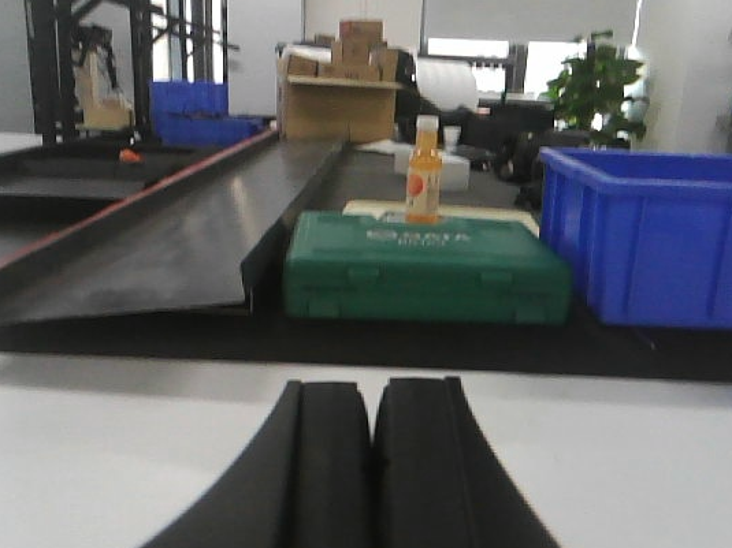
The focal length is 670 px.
> How far away does the point at (656, 398) sit from the point where this was shot?
~72.5 cm
> how far apart the point at (714, 208) and the point at (656, 398)
~22.8 cm
> I'd like to know which is nearer the camera: the point at (63, 418) or the point at (697, 395).
the point at (63, 418)
> What's the camera depth reading for the point at (547, 178)?
~99.6 cm
> Measure the point at (340, 301) to the point at (323, 314), straight line.
~2.5 cm
> Is the point at (323, 314) in excess of 200 cm from the lens? Answer yes or no.
no
> So how far away from us is the point at (714, 208) in this picture?
~76.5 cm
